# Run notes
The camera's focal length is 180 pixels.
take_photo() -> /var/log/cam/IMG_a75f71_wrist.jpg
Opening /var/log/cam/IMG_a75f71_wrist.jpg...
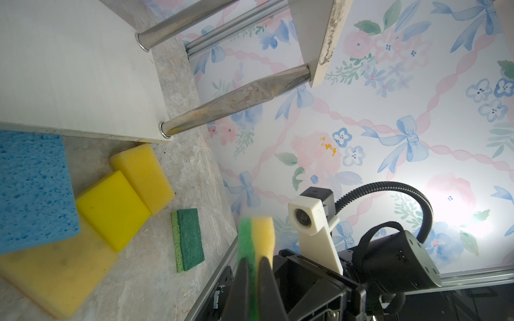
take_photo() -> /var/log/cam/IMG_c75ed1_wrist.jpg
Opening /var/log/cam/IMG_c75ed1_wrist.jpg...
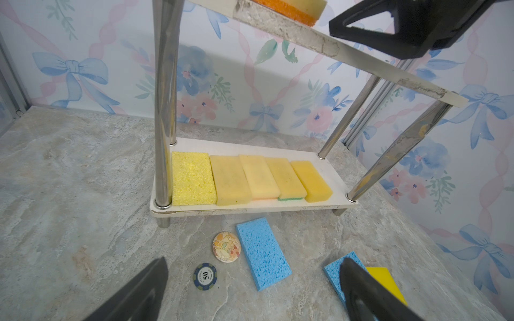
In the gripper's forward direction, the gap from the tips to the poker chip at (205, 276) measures 0.14 metres.
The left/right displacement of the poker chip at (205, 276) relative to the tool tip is 0.08 metres to the left.
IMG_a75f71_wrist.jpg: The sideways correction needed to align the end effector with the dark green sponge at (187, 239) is 0.14 metres to the left.
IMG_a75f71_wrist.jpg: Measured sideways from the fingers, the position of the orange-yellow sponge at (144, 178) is 0.18 metres to the left.
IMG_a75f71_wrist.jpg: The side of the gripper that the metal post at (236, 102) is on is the left.
